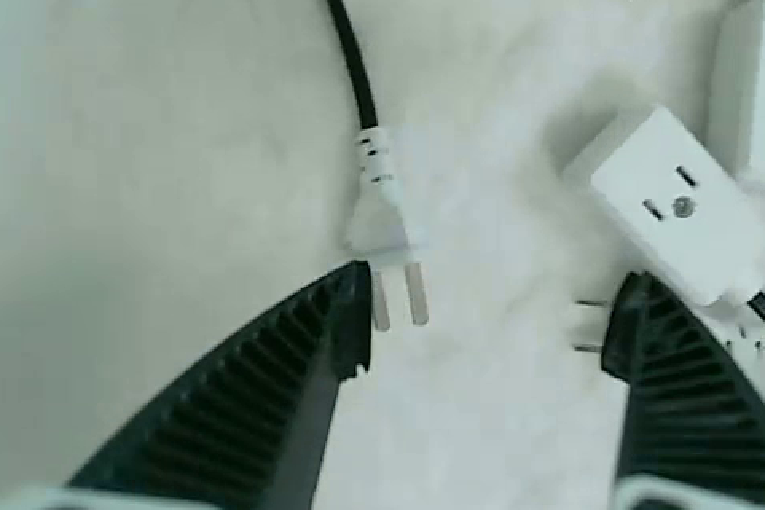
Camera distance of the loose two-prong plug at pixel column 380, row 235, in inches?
Estimated at 7.6 inches.
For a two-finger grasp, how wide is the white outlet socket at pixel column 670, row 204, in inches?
I'd estimate 1.1 inches.
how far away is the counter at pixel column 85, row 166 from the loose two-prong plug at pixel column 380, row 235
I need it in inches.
About 3.1 inches.
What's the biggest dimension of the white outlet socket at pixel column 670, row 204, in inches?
around 2.3 inches
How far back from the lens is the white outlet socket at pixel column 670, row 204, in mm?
Close to 178 millimetres.
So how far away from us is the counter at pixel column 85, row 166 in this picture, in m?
Maybe 0.190 metres.
